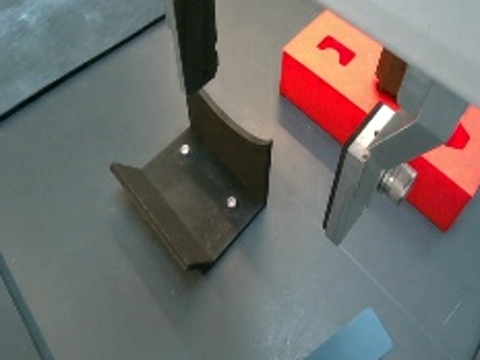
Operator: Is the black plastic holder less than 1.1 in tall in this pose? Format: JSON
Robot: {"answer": false}
